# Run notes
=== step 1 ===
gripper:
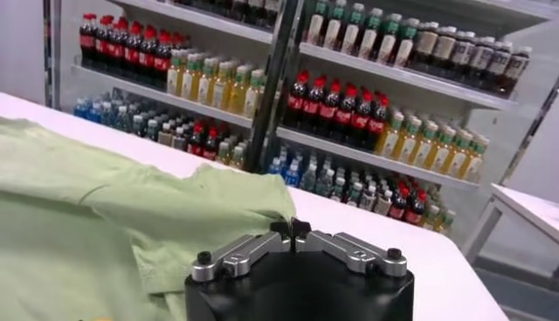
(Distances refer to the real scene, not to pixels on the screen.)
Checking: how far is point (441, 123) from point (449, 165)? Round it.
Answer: 18 centimetres
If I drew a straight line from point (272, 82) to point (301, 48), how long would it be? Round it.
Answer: 18 centimetres
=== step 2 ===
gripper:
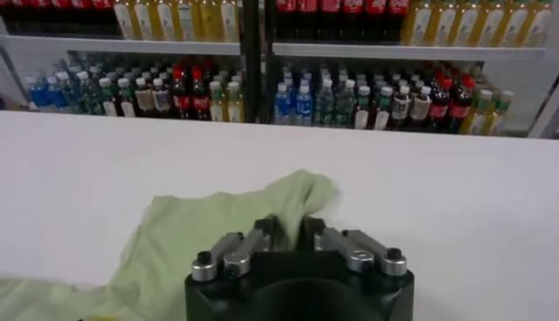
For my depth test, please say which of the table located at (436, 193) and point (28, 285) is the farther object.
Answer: The table located at (436, 193)
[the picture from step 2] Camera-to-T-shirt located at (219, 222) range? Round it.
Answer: 39 centimetres
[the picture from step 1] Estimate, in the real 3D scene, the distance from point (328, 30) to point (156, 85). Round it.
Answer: 79 centimetres
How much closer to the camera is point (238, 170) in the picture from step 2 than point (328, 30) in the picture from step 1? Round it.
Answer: 67 centimetres
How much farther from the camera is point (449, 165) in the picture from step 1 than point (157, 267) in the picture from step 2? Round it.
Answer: 85 centimetres
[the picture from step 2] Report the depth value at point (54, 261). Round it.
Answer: 35 centimetres
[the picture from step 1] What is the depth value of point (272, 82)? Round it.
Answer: 110 centimetres
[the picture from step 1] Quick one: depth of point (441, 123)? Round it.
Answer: 122 centimetres
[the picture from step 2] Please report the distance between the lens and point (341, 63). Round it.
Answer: 103 centimetres
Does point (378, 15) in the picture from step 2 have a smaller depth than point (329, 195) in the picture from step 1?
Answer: Yes
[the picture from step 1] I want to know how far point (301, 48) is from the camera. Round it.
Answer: 113 centimetres
